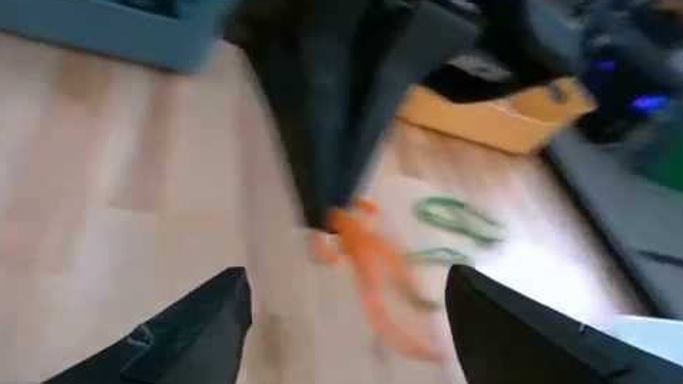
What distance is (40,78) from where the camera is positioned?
0.316 meters

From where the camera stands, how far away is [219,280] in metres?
0.095

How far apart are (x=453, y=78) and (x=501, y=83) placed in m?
0.023

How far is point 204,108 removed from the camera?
14.44 inches

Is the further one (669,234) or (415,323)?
(669,234)

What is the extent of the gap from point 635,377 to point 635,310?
0.420 m

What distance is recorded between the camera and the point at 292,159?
152 millimetres

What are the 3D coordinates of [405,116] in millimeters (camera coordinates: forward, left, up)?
(474, -64, 75)

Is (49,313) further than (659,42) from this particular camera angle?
No

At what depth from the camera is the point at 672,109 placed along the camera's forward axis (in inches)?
114.45

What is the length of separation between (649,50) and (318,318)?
3.415 m

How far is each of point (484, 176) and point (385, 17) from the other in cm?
33.8

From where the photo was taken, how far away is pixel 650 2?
3.279m

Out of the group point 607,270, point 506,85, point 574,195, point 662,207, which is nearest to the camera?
point 506,85

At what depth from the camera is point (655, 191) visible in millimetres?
2877

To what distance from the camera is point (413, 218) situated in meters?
0.377

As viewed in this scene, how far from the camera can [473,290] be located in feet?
0.307

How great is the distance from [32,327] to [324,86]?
6.99 inches

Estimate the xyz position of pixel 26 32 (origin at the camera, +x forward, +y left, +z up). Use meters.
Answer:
(0.331, 0.232, 0.118)

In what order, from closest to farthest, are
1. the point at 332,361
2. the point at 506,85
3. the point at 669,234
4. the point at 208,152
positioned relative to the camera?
the point at 506,85
the point at 332,361
the point at 208,152
the point at 669,234

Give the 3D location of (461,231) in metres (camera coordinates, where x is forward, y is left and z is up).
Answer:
(0.391, -0.099, -0.033)

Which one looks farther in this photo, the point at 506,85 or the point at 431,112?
the point at 431,112

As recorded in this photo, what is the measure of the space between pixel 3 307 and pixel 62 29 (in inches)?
8.68
